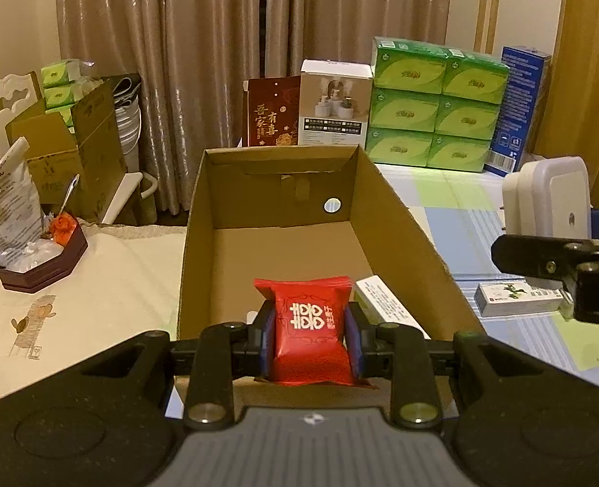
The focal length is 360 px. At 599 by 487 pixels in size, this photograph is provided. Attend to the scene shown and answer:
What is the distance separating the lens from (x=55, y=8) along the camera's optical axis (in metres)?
1.160

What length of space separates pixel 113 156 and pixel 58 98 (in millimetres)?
328

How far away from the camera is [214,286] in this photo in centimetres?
44.0

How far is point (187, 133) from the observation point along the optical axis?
1.616m

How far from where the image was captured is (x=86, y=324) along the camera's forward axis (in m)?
0.695

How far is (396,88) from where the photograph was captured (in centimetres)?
60.2

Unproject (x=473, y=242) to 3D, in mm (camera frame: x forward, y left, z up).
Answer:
(523, -271, 0)

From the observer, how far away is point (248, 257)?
48.4 cm

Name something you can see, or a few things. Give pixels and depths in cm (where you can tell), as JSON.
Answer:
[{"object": "night light", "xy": [551, 199], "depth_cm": 15.6}, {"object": "red snack packet", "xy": [311, 337]}, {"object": "open cardboard box", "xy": [410, 224], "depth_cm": 34.4}, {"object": "red card", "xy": [272, 112], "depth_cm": 64.1}, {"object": "white box", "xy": [335, 102], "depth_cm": 63.0}, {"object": "dark tray", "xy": [44, 269], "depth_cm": 75.5}]

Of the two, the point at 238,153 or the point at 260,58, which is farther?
the point at 260,58

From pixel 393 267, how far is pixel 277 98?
399mm

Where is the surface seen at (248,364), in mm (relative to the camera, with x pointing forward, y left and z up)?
(100, 15, -35)

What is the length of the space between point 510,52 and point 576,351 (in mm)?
555

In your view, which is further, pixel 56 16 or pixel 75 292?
pixel 56 16

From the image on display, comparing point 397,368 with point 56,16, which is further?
point 56,16

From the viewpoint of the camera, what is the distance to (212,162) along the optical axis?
17.98 inches

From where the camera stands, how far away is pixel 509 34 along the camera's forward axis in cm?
82.9

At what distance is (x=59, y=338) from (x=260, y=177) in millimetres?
591
